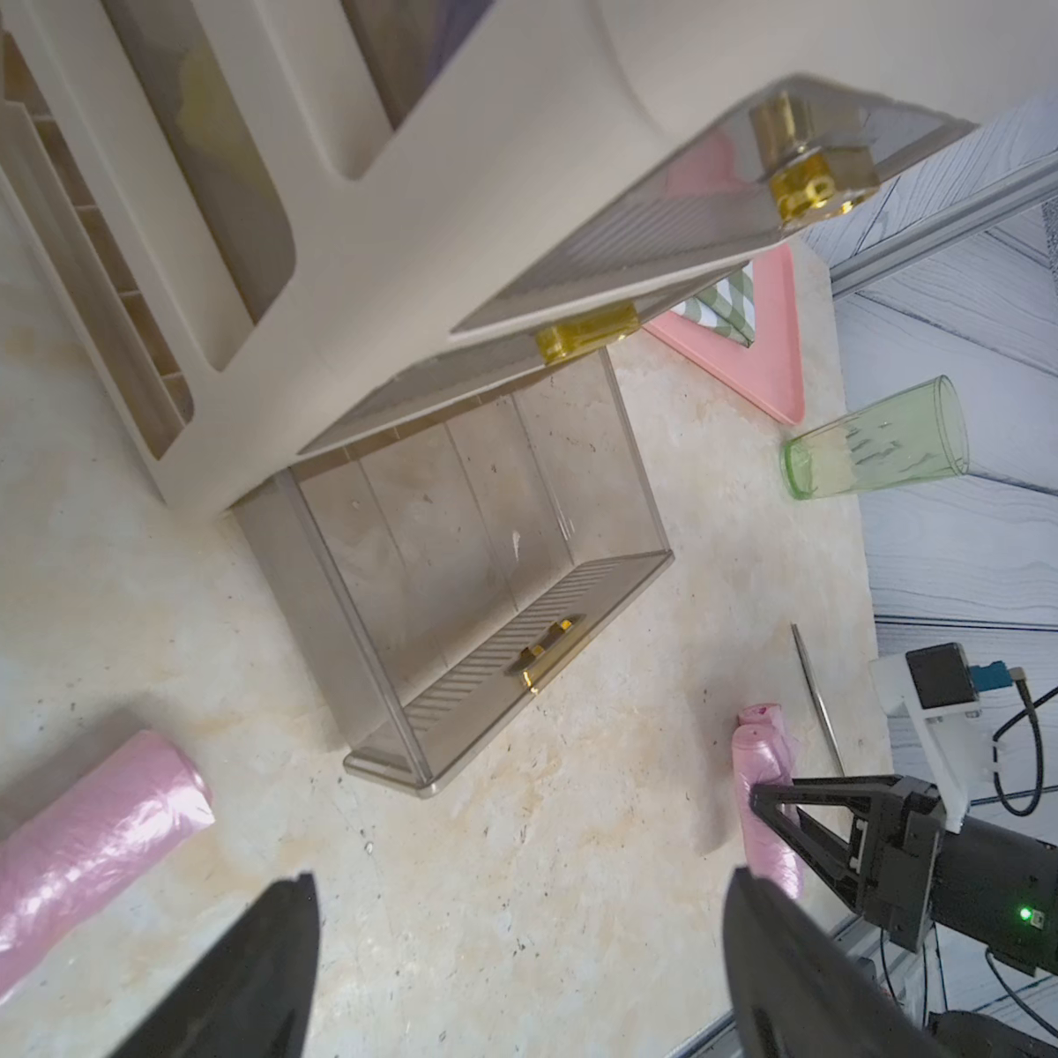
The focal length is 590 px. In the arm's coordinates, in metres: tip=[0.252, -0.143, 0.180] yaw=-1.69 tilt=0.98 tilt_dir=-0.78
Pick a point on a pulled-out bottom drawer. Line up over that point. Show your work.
Pulled-out bottom drawer: pixel (491, 667)
Spot straight below the gripper: (221, 803)
Gap right in the picture: about 0.109 m
Gap up in the picture: about 0.047 m
Picture right, in the arm's axes = (cos(yaw), sin(yaw)) = (cos(-1.69), sin(-1.69)) = (-0.119, -0.993)
Picture up, in the arm's axes = (-sin(yaw), cos(yaw)) = (0.993, -0.119)
Move = gap right * picture right + gap up * picture up = 0.109 * (-0.119, -0.993) + 0.047 * (0.993, -0.119) = (0.034, -0.114) m
Target = tip + move = (0.252, -0.143) + (0.034, -0.114) = (0.286, -0.257) m
Distance to move = sqrt(0.034^2 + (-0.114)^2) = 0.119 m
Lined up before the move (within 0.02 m)? 0.119 >= 0.02, so no
